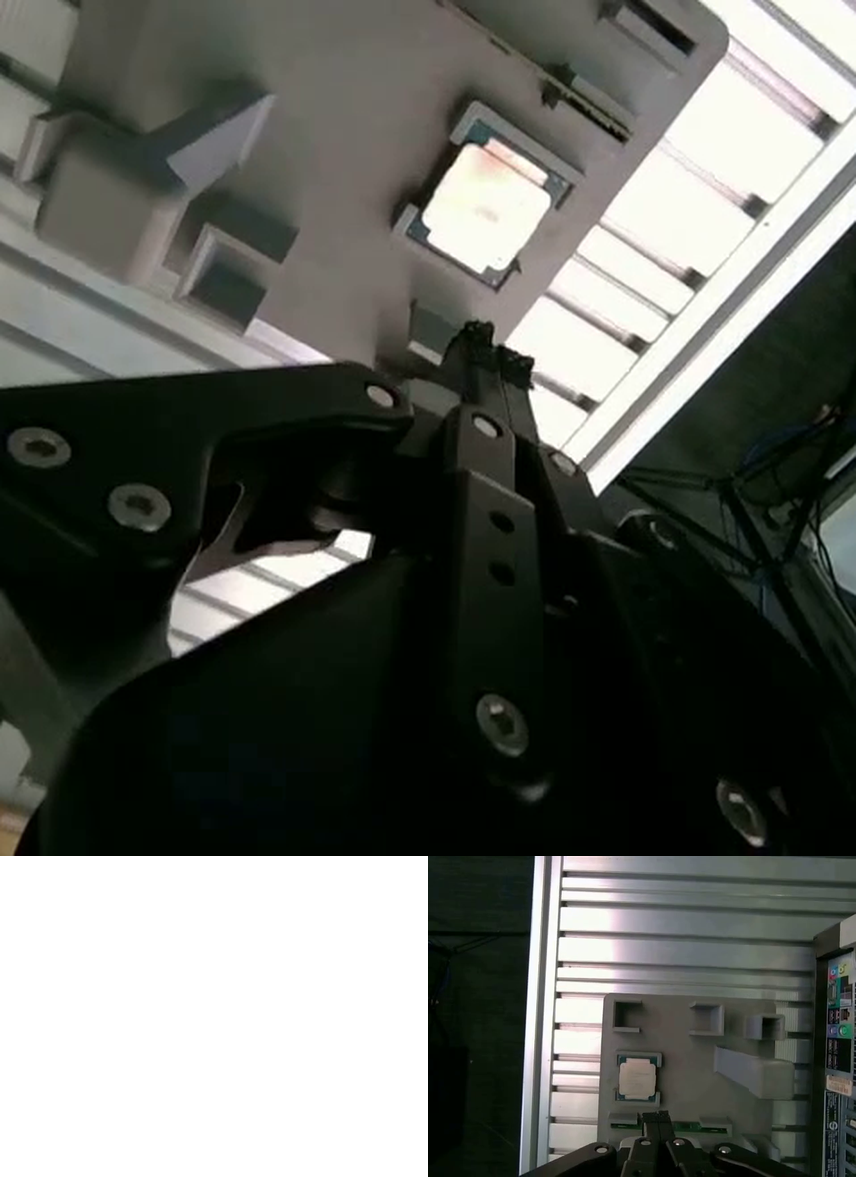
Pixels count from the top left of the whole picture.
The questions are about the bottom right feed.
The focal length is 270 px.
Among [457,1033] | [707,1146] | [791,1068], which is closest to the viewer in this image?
[791,1068]

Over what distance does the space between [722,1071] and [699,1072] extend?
3.2 cm

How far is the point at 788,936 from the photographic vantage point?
34.2 centimetres

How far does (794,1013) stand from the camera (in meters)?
0.339

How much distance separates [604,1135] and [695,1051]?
0.154 metres

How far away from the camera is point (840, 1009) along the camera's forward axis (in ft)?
0.982

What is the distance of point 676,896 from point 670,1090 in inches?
9.83

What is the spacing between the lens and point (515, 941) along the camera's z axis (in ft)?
3.937

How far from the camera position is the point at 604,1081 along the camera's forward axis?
0.330 metres

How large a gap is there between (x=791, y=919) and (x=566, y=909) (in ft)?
0.966

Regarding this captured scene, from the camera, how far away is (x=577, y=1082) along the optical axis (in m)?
0.339

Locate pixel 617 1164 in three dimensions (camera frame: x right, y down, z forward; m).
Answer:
(-0.009, 0.058, 0.105)

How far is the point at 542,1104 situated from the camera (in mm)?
337

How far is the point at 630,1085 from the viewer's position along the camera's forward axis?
1.036 feet

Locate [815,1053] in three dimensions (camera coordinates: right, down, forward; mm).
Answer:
(214, 42, 321)

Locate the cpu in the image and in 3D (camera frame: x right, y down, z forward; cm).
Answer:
[637, 1078], at (-0.4, 7.1, 31.6)

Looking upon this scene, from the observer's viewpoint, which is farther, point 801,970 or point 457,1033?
point 457,1033

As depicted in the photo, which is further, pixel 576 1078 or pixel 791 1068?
pixel 576 1078
